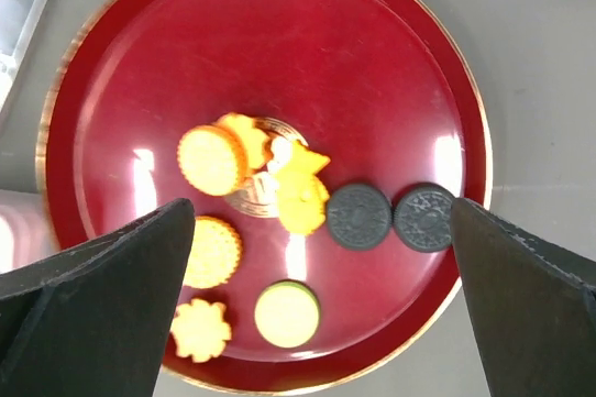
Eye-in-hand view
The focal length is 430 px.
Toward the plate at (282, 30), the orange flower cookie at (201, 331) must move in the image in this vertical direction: up.
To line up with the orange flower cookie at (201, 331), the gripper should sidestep left.
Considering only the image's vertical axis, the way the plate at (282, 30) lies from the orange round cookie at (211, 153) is up.
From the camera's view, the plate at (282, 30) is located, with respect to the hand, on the left.
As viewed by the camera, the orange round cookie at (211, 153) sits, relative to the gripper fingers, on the left.
